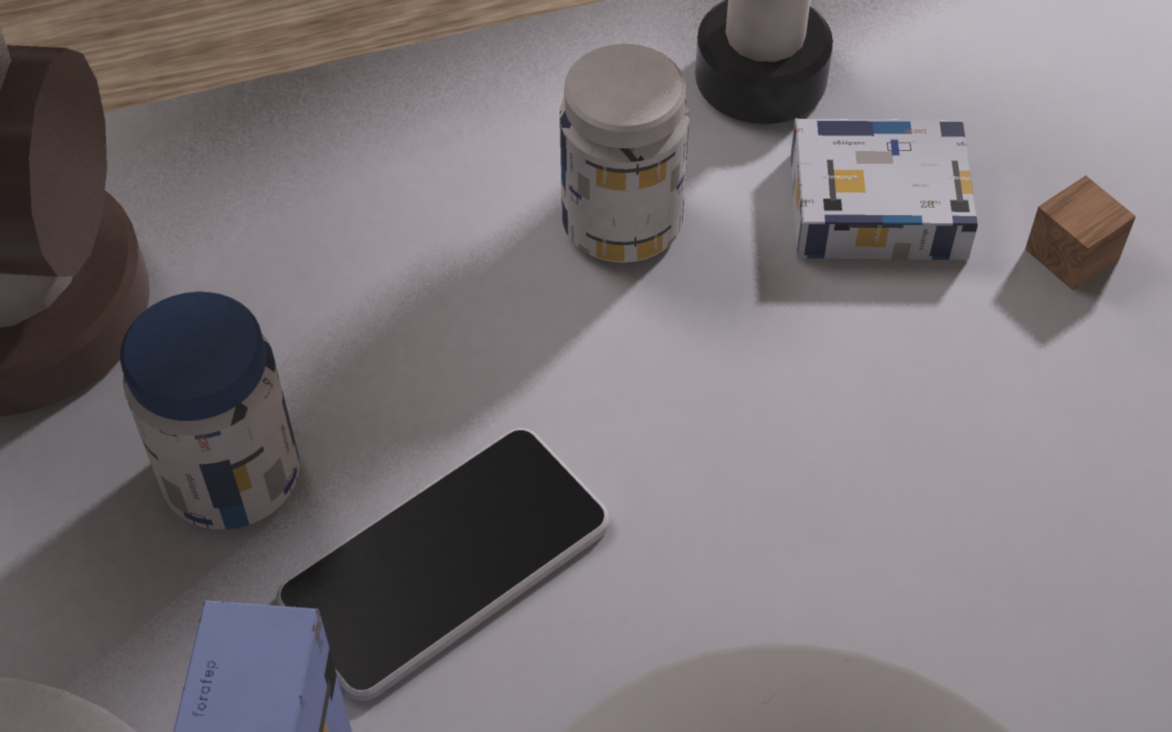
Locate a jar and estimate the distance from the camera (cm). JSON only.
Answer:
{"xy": [623, 152], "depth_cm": 82.8}

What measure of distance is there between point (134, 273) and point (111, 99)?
1.21m

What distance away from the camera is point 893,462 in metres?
0.83

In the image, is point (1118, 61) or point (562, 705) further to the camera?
point (1118, 61)

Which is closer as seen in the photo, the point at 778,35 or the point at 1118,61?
the point at 778,35

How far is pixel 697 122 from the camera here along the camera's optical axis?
0.95 metres

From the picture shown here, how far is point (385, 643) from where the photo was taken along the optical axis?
0.77 metres

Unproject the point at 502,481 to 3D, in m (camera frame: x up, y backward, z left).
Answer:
(-0.053, -0.813, 0.038)

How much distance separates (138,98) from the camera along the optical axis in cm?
199.8

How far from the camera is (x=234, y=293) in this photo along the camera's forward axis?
0.89 m

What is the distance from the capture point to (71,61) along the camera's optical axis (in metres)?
0.78

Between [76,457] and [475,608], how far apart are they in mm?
207

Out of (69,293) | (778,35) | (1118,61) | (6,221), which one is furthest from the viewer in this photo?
(1118,61)

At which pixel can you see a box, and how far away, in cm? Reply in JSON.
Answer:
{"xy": [882, 189], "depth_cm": 88.7}

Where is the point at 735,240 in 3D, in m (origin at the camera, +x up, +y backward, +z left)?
(0.064, -0.905, -0.076)

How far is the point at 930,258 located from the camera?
2.939ft

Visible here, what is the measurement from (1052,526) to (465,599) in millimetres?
267

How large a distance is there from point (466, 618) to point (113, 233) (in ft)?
0.87

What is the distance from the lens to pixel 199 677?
0.59 metres
